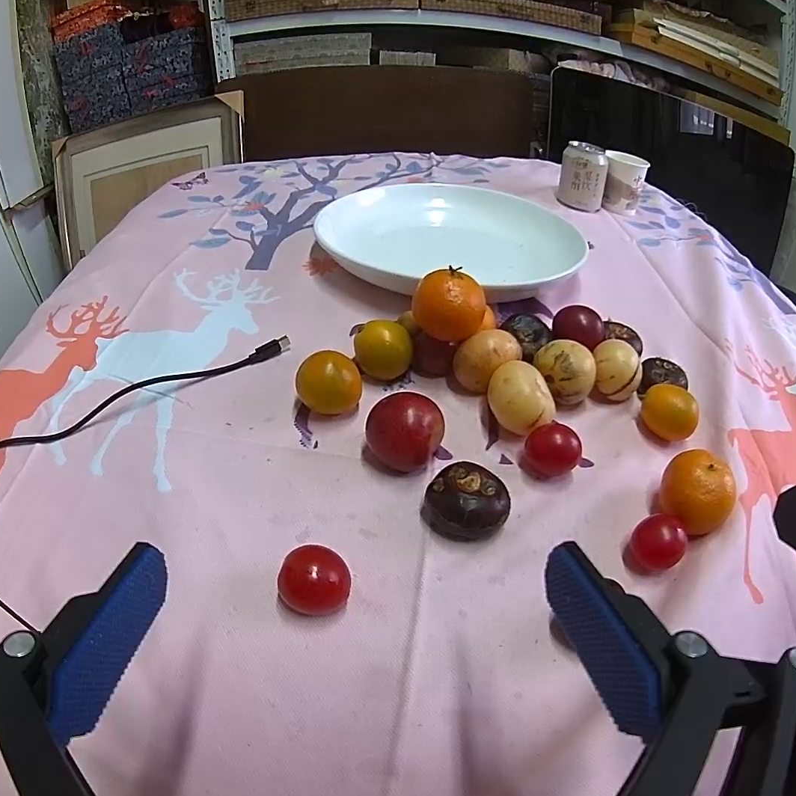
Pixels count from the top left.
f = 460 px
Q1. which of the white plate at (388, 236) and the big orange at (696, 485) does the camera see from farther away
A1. white plate

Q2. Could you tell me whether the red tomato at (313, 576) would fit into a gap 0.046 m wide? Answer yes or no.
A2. yes

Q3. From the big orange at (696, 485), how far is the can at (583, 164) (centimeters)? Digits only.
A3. 49.1

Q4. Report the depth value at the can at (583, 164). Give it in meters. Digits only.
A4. 0.482

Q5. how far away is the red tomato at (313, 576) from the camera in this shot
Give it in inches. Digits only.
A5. 7.1

